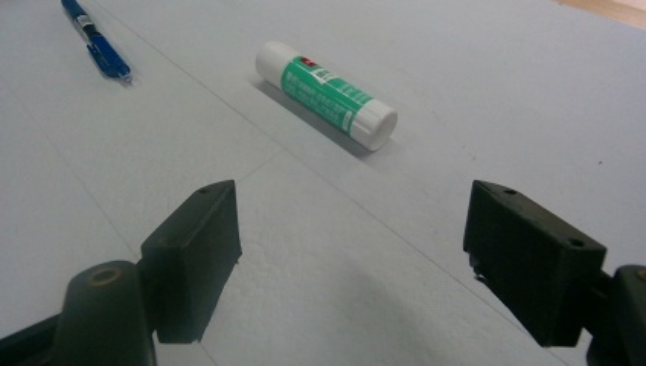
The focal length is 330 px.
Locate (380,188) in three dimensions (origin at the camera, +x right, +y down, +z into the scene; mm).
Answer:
(31, 3, 177)

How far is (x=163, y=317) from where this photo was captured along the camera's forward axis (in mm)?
67

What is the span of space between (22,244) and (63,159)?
0.052 metres

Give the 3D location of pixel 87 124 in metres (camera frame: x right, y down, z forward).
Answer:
(-0.144, -0.036, 0.201)

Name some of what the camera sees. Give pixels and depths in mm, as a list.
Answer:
- green-and-white glue stick [326, 95]: 186 mm

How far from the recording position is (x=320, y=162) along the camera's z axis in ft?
0.612

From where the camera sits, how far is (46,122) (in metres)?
0.201

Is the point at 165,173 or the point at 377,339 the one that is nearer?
the point at 377,339

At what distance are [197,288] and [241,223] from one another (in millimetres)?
94

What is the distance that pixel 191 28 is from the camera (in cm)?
26.8

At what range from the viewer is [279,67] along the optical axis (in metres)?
0.201

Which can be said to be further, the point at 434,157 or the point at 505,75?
the point at 505,75

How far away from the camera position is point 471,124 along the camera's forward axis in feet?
0.680

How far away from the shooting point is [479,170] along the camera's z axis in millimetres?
186

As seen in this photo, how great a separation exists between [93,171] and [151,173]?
3.2 centimetres

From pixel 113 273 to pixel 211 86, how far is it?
0.185 metres

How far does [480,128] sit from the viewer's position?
0.205 meters
